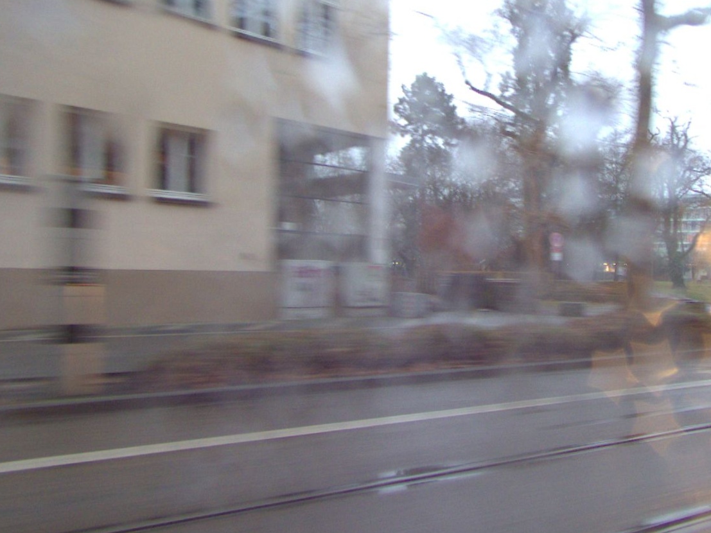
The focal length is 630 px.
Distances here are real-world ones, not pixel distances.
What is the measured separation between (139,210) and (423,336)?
7259mm

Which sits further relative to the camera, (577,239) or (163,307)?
(577,239)

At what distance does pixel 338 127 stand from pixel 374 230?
109 inches

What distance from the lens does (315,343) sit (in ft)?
27.3

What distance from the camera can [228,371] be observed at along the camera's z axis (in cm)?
770

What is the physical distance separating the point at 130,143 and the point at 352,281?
602cm

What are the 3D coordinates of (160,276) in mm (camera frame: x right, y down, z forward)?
(-4051, 202, 13760)

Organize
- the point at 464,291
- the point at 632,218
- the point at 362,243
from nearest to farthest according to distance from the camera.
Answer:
the point at 632,218 < the point at 362,243 < the point at 464,291

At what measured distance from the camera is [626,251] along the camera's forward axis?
11256mm

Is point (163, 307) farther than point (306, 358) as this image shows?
Yes

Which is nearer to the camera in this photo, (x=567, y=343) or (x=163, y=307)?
(x=567, y=343)

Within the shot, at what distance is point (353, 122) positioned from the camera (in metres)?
16.7

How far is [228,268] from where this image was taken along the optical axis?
48.1ft

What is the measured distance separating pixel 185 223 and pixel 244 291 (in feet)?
6.66

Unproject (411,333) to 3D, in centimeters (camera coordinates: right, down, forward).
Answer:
(81, 92, 900)

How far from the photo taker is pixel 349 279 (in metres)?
16.3

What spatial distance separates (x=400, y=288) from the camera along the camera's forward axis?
16.9m

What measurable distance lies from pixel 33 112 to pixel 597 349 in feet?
35.9

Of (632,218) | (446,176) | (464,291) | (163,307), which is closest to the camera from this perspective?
(632,218)

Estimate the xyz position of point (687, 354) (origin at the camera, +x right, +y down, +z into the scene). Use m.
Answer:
(5.81, 1.49, 10.55)

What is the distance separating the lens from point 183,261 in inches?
553

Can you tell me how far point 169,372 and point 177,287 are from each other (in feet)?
22.1

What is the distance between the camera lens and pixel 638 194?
1111 centimetres
